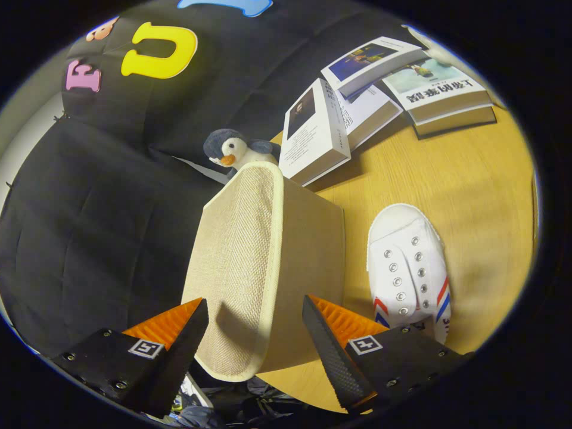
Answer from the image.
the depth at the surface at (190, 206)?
The surface at (190, 206) sits 941mm from the camera.

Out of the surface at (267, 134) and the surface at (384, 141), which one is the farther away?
Given the surface at (267, 134) and the surface at (384, 141), the farther one from the lens is the surface at (267, 134).

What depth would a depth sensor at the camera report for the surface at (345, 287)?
In this image, the depth of the surface at (345, 287) is roughly 253mm.

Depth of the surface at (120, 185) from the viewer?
From the viewpoint of this photo, the surface at (120, 185) is 705mm away.

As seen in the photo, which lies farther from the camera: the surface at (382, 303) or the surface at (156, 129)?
Measured from the camera, the farther of the surface at (382, 303) and the surface at (156, 129) is the surface at (156, 129).

